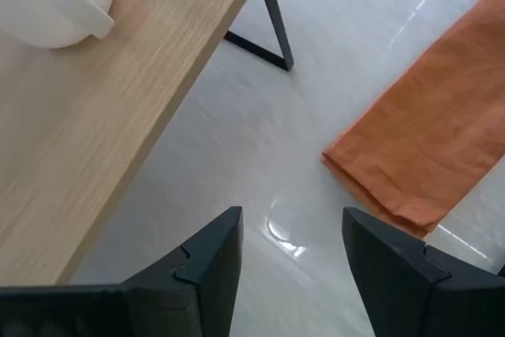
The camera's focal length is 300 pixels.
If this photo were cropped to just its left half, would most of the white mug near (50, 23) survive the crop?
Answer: Yes.
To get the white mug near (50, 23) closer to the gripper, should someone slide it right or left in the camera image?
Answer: Right.
